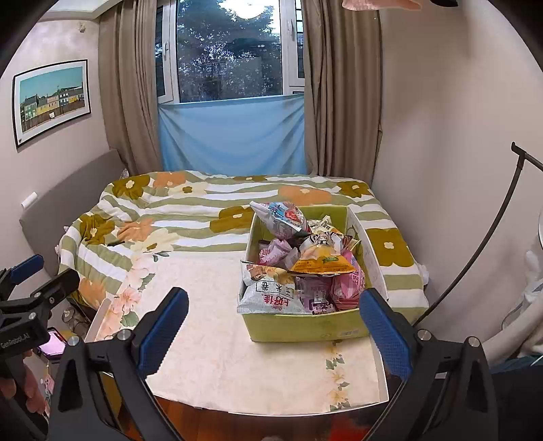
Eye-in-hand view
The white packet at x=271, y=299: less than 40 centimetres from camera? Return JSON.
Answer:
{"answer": true}
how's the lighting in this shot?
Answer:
it's bright and even, with daylight coming in through the window.
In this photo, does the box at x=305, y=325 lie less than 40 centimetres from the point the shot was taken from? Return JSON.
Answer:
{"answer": true}
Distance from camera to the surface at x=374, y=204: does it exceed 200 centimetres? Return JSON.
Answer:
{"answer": false}
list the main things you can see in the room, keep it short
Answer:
bed, bin of packets, curtains, window, framed picture, gripper parts
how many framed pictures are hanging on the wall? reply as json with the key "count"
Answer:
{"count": 1}
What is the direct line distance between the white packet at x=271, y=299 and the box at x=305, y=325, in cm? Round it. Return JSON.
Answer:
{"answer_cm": 8}
